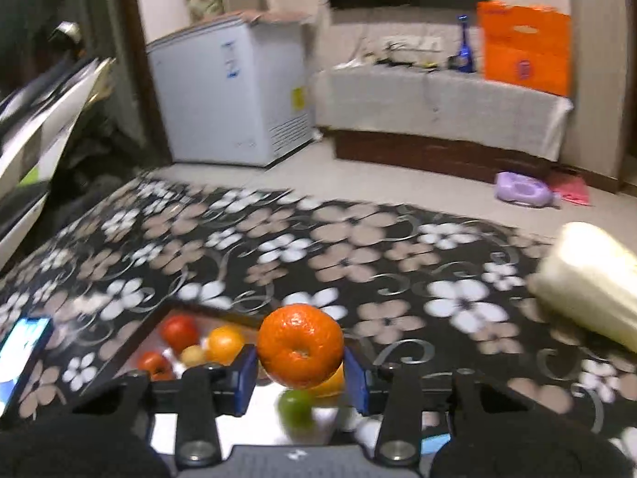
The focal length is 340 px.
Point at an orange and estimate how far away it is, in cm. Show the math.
Position in the image: (299, 341)
Opposite edges: (300, 304), (300, 388)
Size in pixels = 388 − 304 = 84 px
Physical size ≈ 3.6 cm
Depth = focal length × physical size / size in pixels = 340 × 3.6 / 84 = 14.6 cm
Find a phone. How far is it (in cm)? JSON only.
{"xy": [28, 337], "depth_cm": 30.4}
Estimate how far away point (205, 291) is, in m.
0.353
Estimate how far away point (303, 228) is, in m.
0.429
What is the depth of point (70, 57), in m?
0.872
